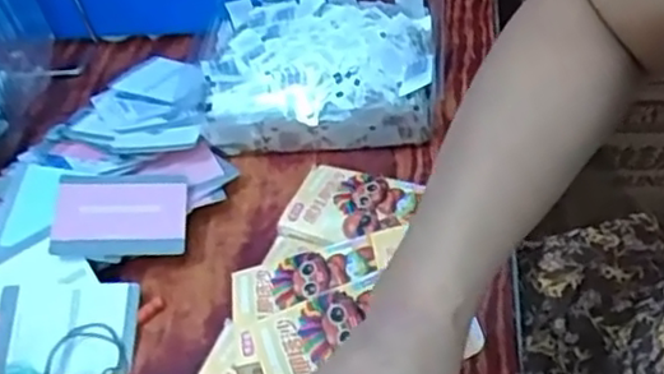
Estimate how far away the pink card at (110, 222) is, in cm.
55.7
